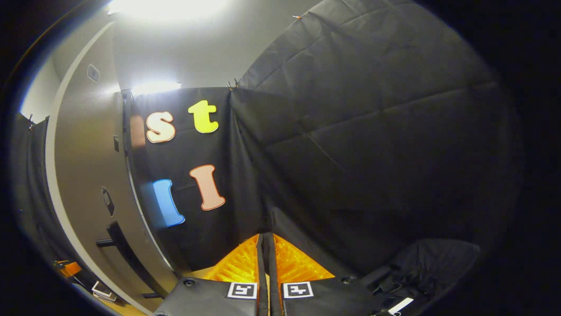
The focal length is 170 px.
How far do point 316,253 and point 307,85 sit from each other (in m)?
0.98

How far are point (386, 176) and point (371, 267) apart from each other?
19.57 inches

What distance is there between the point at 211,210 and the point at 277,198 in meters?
0.43

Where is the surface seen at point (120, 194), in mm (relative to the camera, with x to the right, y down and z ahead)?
(-353, 89, 239)

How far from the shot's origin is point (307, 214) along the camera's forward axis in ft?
2.75

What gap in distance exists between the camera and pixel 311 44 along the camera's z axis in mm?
587

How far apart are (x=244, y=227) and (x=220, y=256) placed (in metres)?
0.30

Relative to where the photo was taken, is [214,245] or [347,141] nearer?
[347,141]

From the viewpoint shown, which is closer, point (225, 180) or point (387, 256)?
point (387, 256)

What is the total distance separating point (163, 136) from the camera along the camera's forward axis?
0.85 m

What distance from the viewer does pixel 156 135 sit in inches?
32.08

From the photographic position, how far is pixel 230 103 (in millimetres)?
1290

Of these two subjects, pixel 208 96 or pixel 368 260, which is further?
pixel 208 96

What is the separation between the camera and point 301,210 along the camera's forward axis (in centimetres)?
86.3

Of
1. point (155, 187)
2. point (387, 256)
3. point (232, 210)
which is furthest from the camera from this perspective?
point (232, 210)

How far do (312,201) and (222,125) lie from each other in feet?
2.91

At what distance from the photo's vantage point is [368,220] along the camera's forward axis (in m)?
0.56

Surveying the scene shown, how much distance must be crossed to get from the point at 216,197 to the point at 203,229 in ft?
0.84

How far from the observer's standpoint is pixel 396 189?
445 millimetres

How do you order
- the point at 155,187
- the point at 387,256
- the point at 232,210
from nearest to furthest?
the point at 387,256, the point at 155,187, the point at 232,210

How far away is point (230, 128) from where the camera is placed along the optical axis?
1234 millimetres

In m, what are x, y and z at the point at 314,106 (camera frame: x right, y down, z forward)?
(0.143, -0.240, 0.655)

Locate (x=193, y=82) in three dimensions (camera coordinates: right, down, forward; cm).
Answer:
(-69.2, -72.4, 112.5)
